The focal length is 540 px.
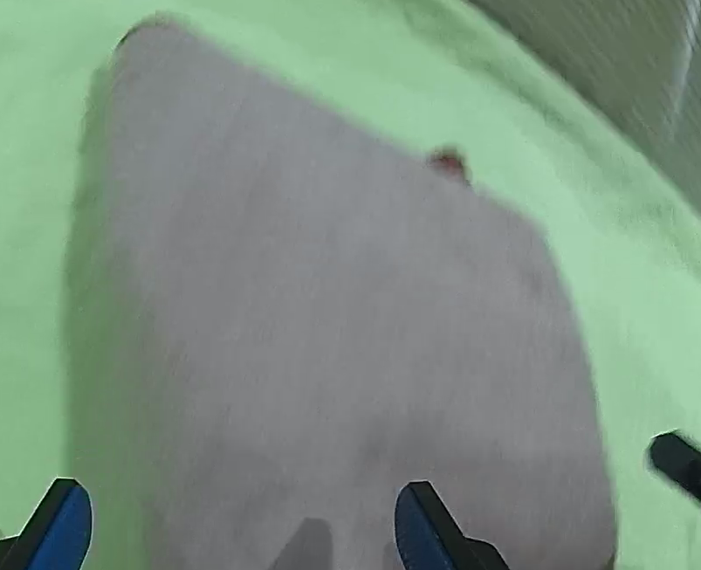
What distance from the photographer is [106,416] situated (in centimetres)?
16.9

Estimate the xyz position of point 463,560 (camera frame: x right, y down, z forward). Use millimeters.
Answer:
(22, 48, 87)

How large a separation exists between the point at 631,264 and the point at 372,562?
41.4 centimetres

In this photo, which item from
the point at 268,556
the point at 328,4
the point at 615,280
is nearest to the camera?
the point at 268,556

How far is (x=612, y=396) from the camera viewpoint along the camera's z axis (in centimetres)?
36.1

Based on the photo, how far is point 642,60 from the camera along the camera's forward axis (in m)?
0.391

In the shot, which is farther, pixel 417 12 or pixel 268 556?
pixel 417 12

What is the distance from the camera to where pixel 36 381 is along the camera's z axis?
15.9cm

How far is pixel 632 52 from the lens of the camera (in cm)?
38.8

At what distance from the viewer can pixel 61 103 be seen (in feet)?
0.668

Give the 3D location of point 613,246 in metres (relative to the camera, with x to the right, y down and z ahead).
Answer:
(0.236, -0.039, 0.439)

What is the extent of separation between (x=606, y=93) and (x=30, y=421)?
0.495m

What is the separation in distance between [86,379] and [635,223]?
49.1 centimetres

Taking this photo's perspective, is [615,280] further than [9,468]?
Yes

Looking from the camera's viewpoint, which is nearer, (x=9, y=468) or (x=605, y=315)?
(x=9, y=468)

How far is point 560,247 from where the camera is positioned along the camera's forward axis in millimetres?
373

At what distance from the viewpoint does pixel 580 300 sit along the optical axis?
0.370 m

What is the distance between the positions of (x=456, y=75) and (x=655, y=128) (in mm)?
237

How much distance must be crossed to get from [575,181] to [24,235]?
0.408 m

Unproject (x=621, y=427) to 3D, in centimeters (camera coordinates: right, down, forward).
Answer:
(20.7, 9.8, 35.7)

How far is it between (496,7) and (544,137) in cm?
11.0

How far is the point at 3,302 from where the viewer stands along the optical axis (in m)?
0.163

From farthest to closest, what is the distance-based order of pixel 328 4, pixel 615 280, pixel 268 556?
pixel 615 280 → pixel 328 4 → pixel 268 556
